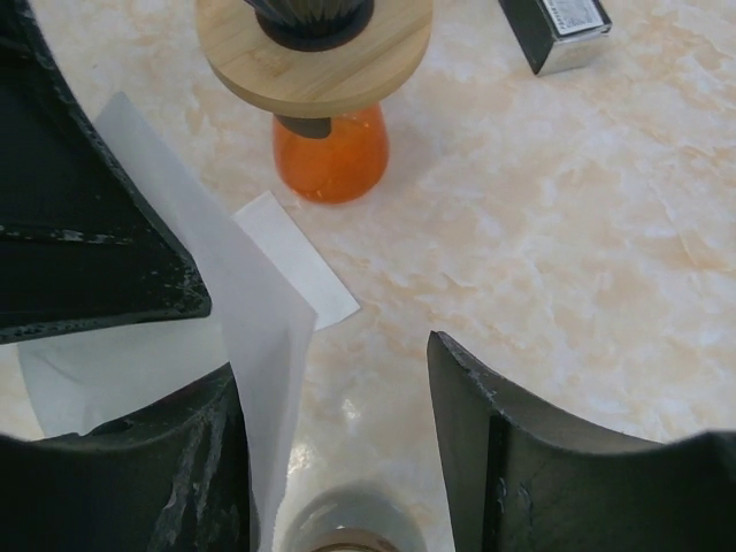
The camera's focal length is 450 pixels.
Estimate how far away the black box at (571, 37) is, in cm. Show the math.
Physical size ≈ 7.1 cm
Endpoints: (516, 37), (605, 37)
Size in pixels = 605 − 516 = 89 px
Depth = focal length × physical size / size in pixels = 450 × 7.1 / 89 = 35.9 cm
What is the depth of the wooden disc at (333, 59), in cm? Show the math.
Physical size ≈ 10.2 cm
Endpoints: (208, 59), (421, 59)
Size in pixels = 421 − 208 = 213 px
Depth = focal length × physical size / size in pixels = 450 × 10.2 / 213 = 21.5 cm
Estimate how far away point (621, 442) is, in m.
0.067
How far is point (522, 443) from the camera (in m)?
0.065
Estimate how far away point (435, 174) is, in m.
0.355
